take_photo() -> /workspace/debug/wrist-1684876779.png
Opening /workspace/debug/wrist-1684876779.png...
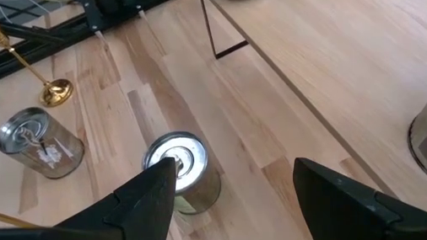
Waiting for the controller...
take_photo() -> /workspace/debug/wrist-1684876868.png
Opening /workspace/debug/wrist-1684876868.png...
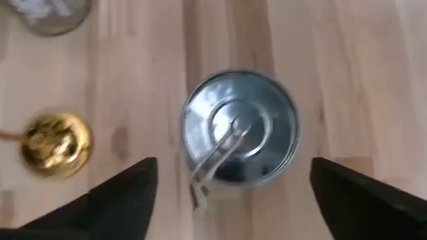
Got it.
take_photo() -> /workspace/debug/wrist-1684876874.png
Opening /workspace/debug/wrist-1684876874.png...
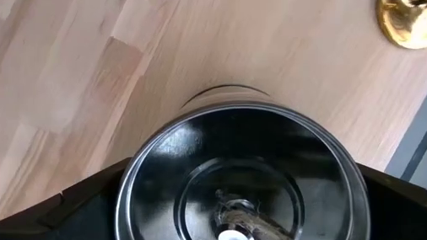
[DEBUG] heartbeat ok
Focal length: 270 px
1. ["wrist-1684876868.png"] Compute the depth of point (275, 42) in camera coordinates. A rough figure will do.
28 cm
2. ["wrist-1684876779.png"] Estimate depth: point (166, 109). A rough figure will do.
46 cm
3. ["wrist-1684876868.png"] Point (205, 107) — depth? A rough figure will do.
17 cm
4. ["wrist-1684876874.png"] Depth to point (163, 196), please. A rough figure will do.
9 cm
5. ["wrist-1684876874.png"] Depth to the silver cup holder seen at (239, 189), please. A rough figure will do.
9 cm
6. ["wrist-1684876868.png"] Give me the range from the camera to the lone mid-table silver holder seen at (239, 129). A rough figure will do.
17 cm
